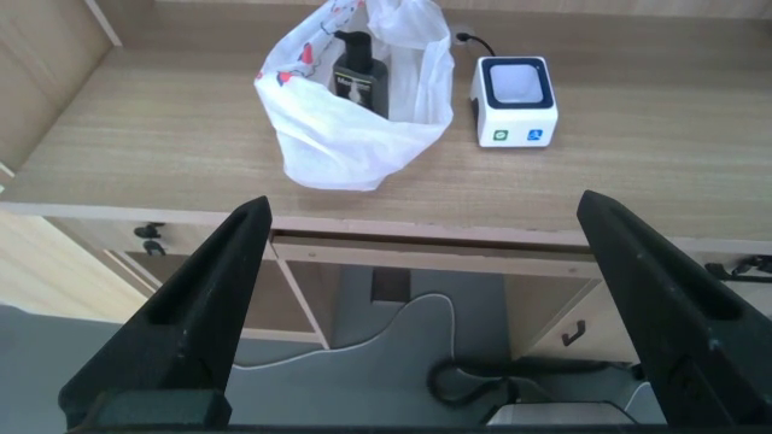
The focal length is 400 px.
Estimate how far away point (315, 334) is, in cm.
103.5
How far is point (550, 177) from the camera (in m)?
0.515
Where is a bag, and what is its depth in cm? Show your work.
Location: (346, 146)
Opposite edges: (259, 95), (450, 95)
Apparent span = 450 − 259 = 191 px
Real span ≈ 23.7 cm
Depth = focal length × real span / apparent span = 400 × 23.7 / 191 = 49.6 cm
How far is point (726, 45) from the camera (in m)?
0.671
